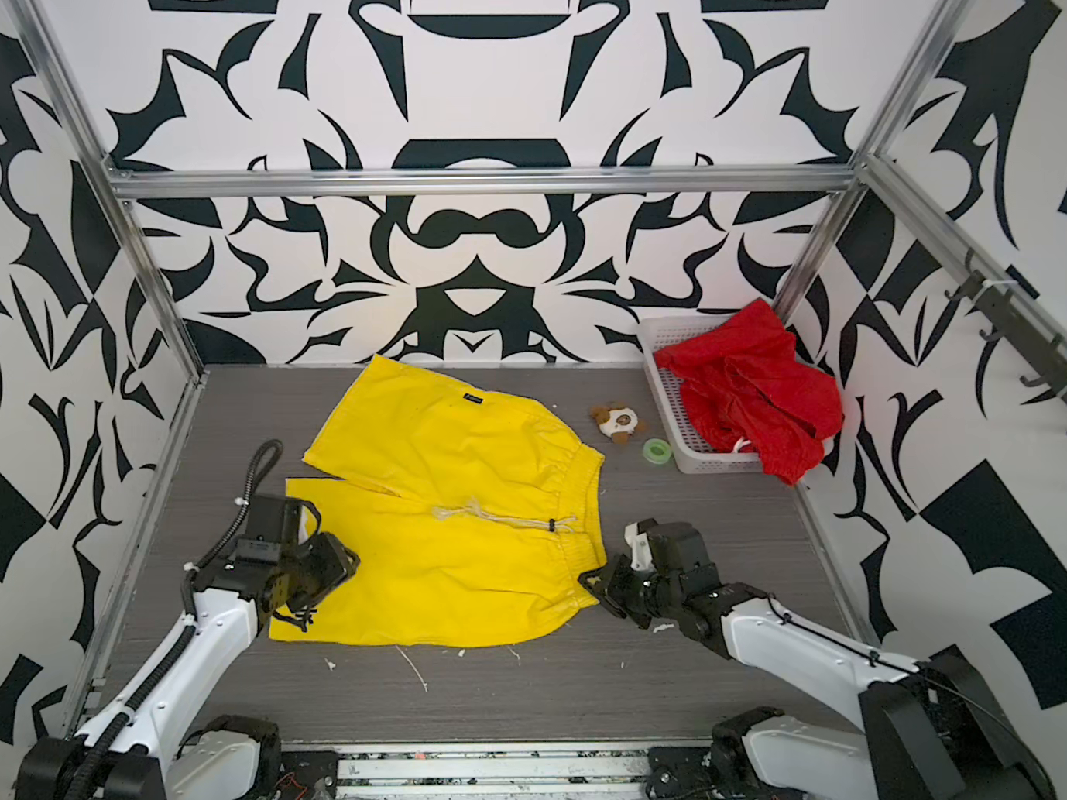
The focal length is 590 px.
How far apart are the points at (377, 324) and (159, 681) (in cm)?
84.8
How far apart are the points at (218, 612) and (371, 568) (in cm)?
40.4
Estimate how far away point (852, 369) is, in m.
0.986
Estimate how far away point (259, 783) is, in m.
0.664
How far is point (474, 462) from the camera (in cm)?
107.6
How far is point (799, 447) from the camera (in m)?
0.930
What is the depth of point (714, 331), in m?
1.202
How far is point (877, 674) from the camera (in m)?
0.476
